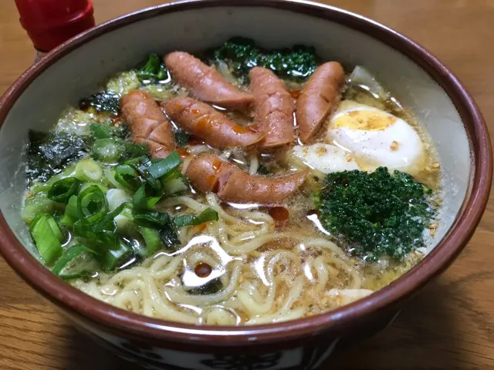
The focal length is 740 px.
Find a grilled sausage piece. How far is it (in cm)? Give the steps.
Pixel: (241, 181)
Opposite edges: (185, 173), (295, 190)
Size in pixels = √((295 − 185)² + (190 − 173)²) = 111 px
True size ≈ 4.5 cm
Distance from the camera = focal length × true size ÷ size in pixels = 740 × 4.5 ÷ 111 = 30.0 cm
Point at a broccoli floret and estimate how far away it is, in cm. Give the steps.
Pixel: (376, 212)
Opposite edges: (317, 198), (427, 224)
Size in pixels = √((427 − 317)² + (224 − 198)²) = 113 px
True size ≈ 4.4 cm
Distance from the camera = focal length × true size ÷ size in pixels = 740 × 4.4 ÷ 113 = 28.8 cm
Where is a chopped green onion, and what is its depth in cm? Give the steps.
Pixel: (47, 237)
Opposite edges: (41, 213), (52, 263)
Size in pixels = √((52 − 41)² + (263 − 213)²) = 51 px
True size ≈ 1.9 cm
Distance from the camera = focal length × true size ÷ size in pixels = 740 × 1.9 ÷ 51 = 27.6 cm
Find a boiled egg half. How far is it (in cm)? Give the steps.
Pixel: (376, 138)
Opposite edges: (332, 118), (424, 160)
Size in pixels = √((424 − 332)² + (160 − 118)²) = 101 px
True size ≈ 4.3 cm
Distance from the camera = focal length × true size ÷ size in pixels = 740 × 4.3 ÷ 101 = 31.5 cm
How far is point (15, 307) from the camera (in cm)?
28.9
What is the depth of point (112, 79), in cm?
35.0
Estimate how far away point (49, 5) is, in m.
0.332
